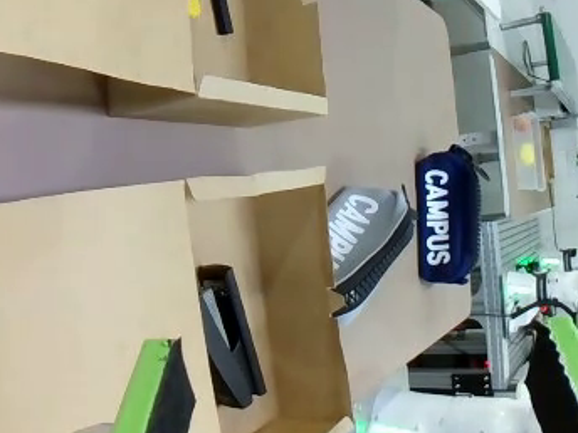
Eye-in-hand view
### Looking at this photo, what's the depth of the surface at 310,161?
Its depth is about 671 millimetres.

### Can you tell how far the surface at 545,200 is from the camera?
That's 2216 millimetres.

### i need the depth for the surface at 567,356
I'd say 115 millimetres.

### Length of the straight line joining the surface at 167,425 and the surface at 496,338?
~2104 millimetres

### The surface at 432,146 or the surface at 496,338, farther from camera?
The surface at 496,338, it's more distant.

